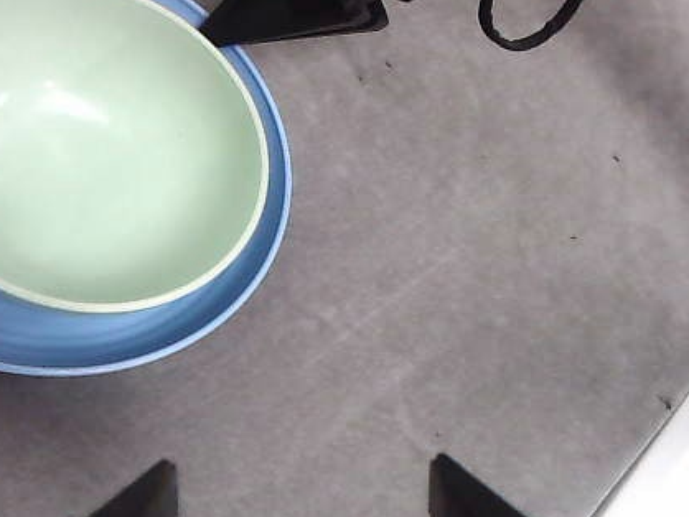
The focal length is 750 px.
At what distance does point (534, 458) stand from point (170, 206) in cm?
21.6

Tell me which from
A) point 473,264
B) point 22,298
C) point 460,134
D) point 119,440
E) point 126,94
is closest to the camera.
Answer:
point 22,298

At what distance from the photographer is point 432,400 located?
1.191 feet

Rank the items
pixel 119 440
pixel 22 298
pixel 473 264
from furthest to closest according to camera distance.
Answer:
pixel 473 264 → pixel 119 440 → pixel 22 298

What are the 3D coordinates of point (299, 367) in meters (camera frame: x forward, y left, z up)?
(0.340, 0.021, -0.050)

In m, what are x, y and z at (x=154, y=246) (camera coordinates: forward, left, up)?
(0.321, 0.082, 0.005)

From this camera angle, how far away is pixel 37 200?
31.3 cm

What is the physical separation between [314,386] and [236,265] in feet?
0.223

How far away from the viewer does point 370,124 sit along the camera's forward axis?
0.420 meters

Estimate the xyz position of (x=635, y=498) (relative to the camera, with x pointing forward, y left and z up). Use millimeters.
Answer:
(391, -150, -124)

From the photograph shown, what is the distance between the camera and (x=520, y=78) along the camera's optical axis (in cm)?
49.4

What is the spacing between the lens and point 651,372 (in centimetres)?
43.4

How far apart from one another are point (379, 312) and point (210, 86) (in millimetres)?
134

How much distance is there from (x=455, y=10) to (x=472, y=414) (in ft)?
0.872

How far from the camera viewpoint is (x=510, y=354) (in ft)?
1.297

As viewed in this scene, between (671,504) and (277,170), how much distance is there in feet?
0.889

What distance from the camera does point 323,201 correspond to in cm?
38.5

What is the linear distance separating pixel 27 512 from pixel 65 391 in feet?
0.158

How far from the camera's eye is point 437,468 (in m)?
0.115

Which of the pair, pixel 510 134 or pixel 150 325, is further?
pixel 510 134

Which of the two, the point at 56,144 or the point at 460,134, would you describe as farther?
the point at 460,134

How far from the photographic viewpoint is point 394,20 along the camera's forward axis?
1.524 feet

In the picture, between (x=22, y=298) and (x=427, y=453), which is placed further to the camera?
(x=427, y=453)
